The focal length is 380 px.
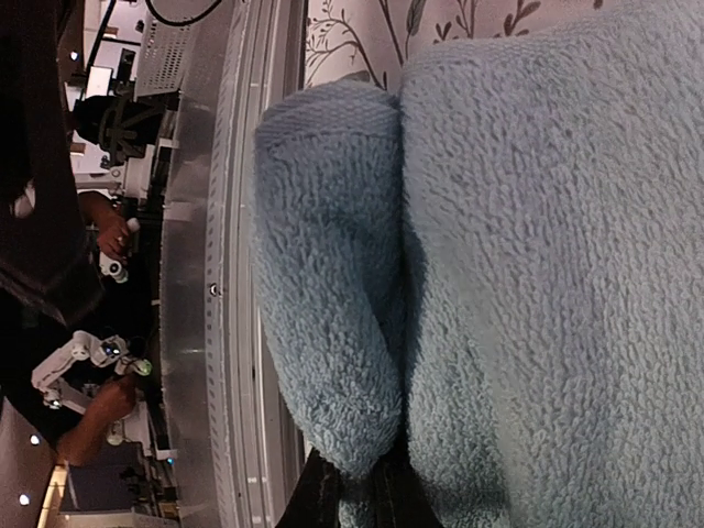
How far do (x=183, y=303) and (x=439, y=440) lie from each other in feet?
1.283

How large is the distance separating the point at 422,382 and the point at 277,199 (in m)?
0.045

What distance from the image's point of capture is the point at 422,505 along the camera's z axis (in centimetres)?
6.0

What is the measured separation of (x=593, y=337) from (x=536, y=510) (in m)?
0.036

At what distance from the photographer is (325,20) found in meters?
0.161

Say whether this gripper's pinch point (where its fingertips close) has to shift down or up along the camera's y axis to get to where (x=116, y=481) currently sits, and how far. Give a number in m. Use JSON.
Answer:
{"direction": "down", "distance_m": 1.797}

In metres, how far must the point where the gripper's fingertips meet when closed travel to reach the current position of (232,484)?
0.205

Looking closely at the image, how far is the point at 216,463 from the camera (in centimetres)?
27.3

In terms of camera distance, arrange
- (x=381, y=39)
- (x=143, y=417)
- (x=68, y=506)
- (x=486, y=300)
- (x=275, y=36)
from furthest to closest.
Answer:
(x=68, y=506), (x=143, y=417), (x=275, y=36), (x=381, y=39), (x=486, y=300)

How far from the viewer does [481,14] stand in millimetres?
85

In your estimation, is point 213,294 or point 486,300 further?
point 213,294

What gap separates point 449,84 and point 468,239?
2.8 cm

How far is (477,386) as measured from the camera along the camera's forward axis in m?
0.066

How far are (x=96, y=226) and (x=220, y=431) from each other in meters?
0.807

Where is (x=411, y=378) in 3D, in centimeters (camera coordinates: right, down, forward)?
(1.2, 2.4, 7.4)

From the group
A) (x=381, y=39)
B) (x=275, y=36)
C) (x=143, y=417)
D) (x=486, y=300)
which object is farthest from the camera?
(x=143, y=417)

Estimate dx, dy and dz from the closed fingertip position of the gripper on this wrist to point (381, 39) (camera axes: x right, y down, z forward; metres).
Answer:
(0.009, -0.135, 0.029)

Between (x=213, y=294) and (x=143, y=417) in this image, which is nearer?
(x=213, y=294)

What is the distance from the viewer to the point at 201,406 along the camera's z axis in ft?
1.028

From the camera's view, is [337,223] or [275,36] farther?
[275,36]

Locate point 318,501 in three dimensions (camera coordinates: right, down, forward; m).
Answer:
(-0.007, 0.046, 0.062)

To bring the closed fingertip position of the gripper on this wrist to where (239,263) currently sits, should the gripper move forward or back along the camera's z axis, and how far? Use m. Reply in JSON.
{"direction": "forward", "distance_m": 0.139}

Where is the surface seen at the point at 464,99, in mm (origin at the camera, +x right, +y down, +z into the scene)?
(19, -28, 59)

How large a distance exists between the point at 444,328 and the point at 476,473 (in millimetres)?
33

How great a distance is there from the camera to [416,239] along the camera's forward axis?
7.3cm

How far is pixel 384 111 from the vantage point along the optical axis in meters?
0.069

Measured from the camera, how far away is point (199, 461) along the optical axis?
1.115ft
